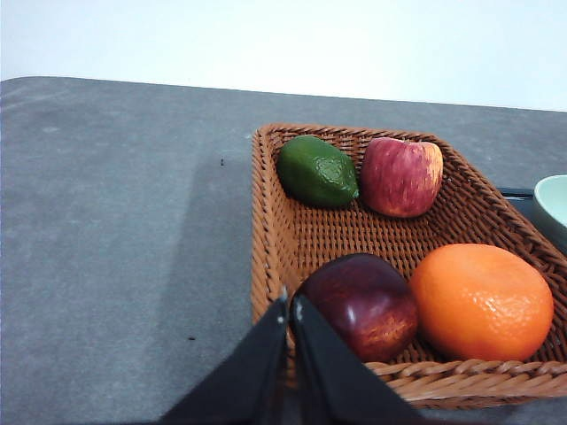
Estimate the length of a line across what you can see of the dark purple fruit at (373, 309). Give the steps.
Physical span ≈ 5.8 cm
Edge pixels: (328, 263), (407, 344)
Span in the image = √((407 − 328)² + (344 − 263)²) = 113 px
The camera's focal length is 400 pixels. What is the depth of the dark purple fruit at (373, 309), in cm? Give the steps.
Distance from the camera = focal length × physical span / span in the image = 400 × 5.8 / 113 = 20.5 cm
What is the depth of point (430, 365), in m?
0.174
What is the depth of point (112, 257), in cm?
31.2
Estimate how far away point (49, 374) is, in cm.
22.5
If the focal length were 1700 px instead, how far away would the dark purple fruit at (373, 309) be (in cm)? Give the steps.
Distance from the camera = focal length × physical span / span in the image = 1700 × 5.8 / 113 = 87.3 cm
